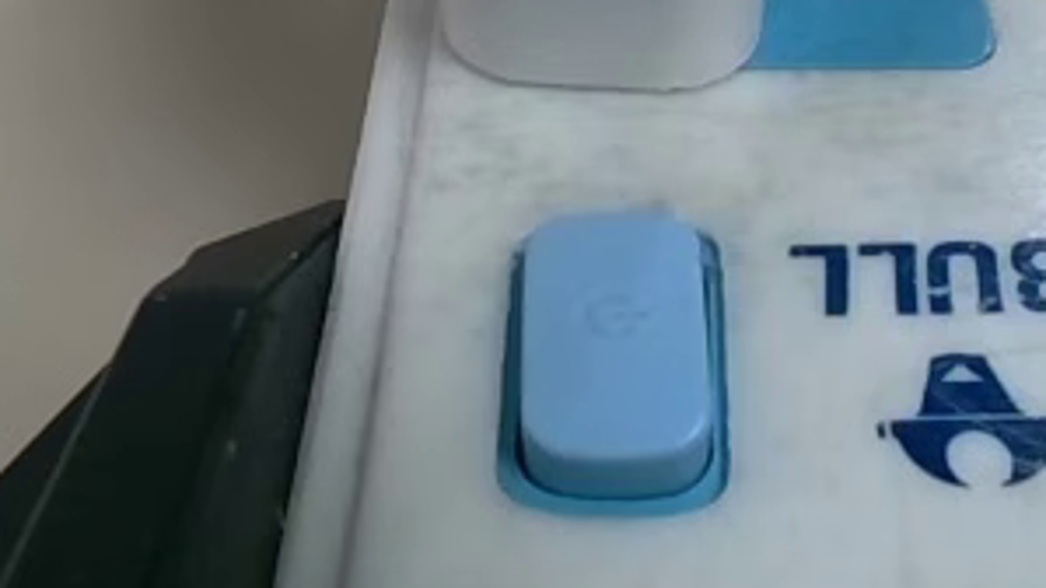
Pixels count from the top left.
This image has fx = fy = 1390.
* **the blue switch at (613, 425) width estimate (meters):** 0.012
* **the blue switch at (613, 425) camera distance (meters):** 0.076
